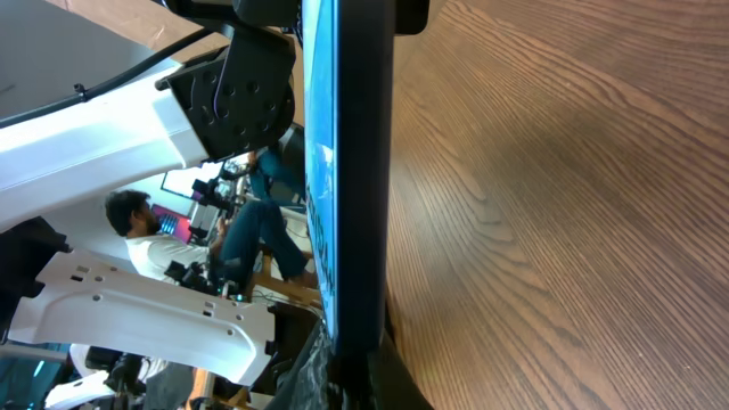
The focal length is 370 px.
Input: What distance is the surface at (x=404, y=289) from the camera at, in cm? Tell me briefly.
Output: About 49.5 centimetres from the camera.
Input: Distance from camera: which is greater, the surface at (x=407, y=353) or the surface at (x=82, y=187)? Answer in a sentence.
Output: I'd go with the surface at (x=407, y=353).
Input: Is the surface at (x=238, y=278) less than 500 centimetres away from where the picture was taken? Write 1 for yes and 0 for no.
Output: 1
